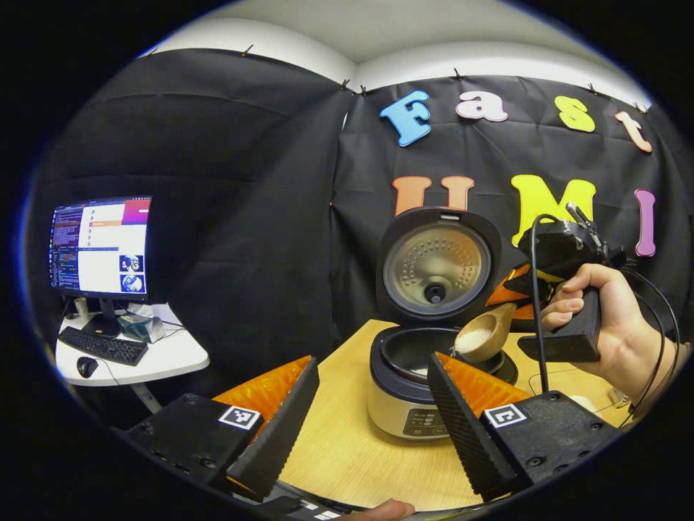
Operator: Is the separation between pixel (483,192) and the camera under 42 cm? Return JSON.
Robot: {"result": false}
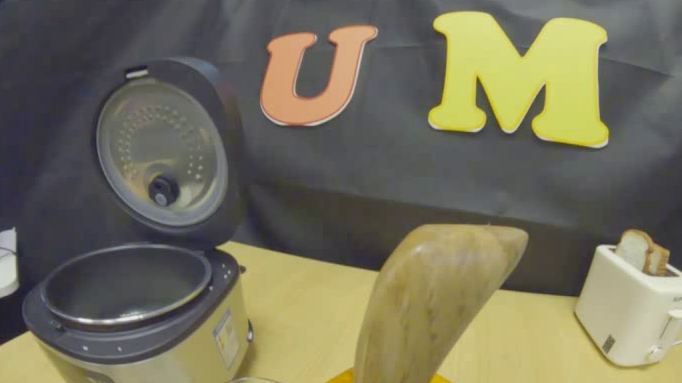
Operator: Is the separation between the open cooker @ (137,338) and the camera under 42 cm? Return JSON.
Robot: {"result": true}
